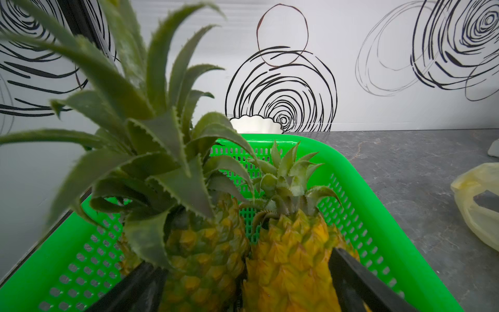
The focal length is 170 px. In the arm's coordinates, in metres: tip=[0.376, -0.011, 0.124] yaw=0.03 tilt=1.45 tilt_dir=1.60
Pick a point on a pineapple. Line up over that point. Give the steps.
Pineapple: at (288, 283)
Going straight down, the gripper lands at: (247, 290)
Error right in the image ≈ 0.025 m
Error up in the image ≈ -0.003 m
Image right, in the arm's axes = (cos(yaw), sin(yaw)) = (cos(0.03), sin(0.03)) = (1.000, 0.030)
Image up, in the arm's axes = (-sin(yaw), cos(yaw)) = (-0.030, 1.000)
Move = error right · image right + error up · image up = 0.025 · (1.000, 0.030) + (-0.003) · (-0.030, 1.000) = (0.025, -0.002) m
Target = tip + move = (0.376, -0.011) + (0.025, -0.002) = (0.401, -0.013) m
Distance to move = √(0.025² + (-0.002)²) = 0.025 m
Already lined up (within 0.02 m)? 0.025 ≥ 0.02, so no
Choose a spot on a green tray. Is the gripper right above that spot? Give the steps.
Green tray: at (70, 272)
Going straight down, the gripper lands at: (247, 290)
Error right in the image ≈ -0.126 m
Error up in the image ≈ 0.010 m
Image right, in the arm's axes = (cos(yaw), sin(yaw)) = (cos(0.03), sin(0.03)) = (1.000, 0.030)
Image up, in the arm's axes = (-sin(yaw), cos(yaw)) = (-0.030, 1.000)
Move = error right · image right + error up · image up = -0.126 · (1.000, 0.030) + 0.010 · (-0.030, 1.000) = (-0.126, 0.006) m
Target = tip + move = (0.376, -0.011) + (-0.126, 0.006) = (0.250, -0.005) m
Distance to move = √((-0.126)² + 0.006²) = 0.126 m
Lined up (within 0.02 m)? 0.126 ≥ 0.02, so no
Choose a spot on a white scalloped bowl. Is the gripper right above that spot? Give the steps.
White scalloped bowl: at (253, 124)
Going straight down, the gripper lands at: (247, 290)
Error right in the image ≈ 0.018 m
Error up in the image ≈ 0.367 m
Image right, in the arm's axes = (cos(yaw), sin(yaw)) = (cos(0.03), sin(0.03)) = (1.000, 0.030)
Image up, in the arm's axes = (-sin(yaw), cos(yaw)) = (-0.030, 1.000)
Move = error right · image right + error up · image up = 0.018 · (1.000, 0.030) + 0.367 · (-0.030, 1.000) = (0.007, 0.368) m
Target = tip + move = (0.376, -0.011) + (0.007, 0.368) = (0.383, 0.357) m
Distance to move = √(0.007² + 0.368²) = 0.368 m
Lined up (within 0.02 m)? 0.368 ≥ 0.02, so no
